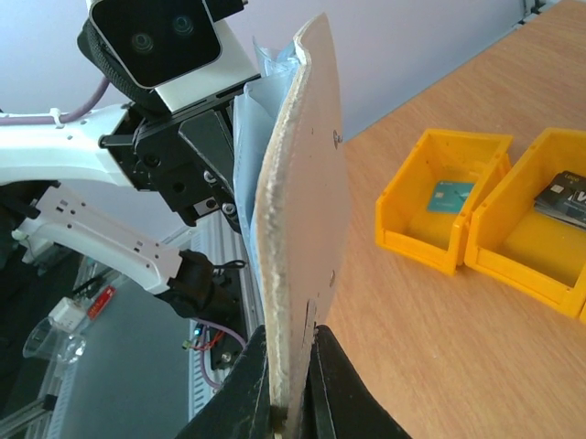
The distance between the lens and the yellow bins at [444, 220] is 50 centimetres.
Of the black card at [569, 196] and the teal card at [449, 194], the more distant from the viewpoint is the teal card.
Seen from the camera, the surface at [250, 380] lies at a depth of 6 centimetres.
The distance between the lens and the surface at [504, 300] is 40 centimetres.
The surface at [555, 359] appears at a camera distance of 35 centimetres.
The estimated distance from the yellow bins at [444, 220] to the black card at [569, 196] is 14 centimetres.
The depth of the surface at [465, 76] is 65 centimetres.
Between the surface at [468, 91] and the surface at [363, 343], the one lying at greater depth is the surface at [468, 91].
